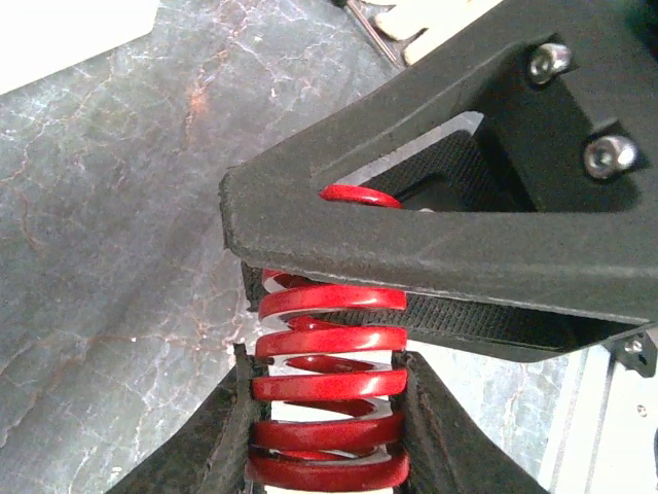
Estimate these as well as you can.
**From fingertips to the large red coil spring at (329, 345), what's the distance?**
23 mm

